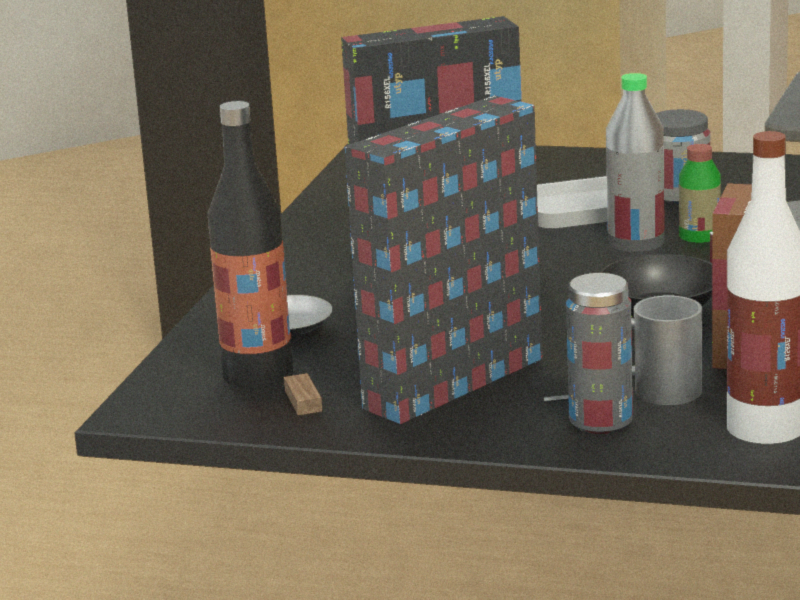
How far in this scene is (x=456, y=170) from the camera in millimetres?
2086

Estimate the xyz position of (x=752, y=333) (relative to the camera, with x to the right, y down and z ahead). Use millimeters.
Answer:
(336, 32, 1997)

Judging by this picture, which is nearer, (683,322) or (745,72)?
(683,322)

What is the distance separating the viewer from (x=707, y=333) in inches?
90.16

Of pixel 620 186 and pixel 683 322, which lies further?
pixel 620 186

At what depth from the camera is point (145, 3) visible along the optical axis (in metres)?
4.031

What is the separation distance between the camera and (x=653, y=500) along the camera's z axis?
1.995 m

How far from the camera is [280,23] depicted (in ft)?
12.198

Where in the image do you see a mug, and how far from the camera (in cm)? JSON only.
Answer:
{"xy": [668, 350], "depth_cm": 210.5}

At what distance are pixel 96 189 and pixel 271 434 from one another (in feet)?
10.852

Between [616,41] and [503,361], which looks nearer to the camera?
[503,361]

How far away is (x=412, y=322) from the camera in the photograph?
2.095 metres

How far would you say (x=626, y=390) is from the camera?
206.2cm

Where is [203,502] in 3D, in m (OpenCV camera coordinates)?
(-0.348, 0.359, 3.707)

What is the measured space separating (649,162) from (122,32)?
10.999ft

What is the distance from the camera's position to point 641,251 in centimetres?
252.9

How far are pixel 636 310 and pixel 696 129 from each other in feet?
1.904

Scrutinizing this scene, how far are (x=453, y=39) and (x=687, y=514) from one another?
141.9 cm

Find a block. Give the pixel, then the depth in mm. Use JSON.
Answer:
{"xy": [303, 394], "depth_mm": 2160}
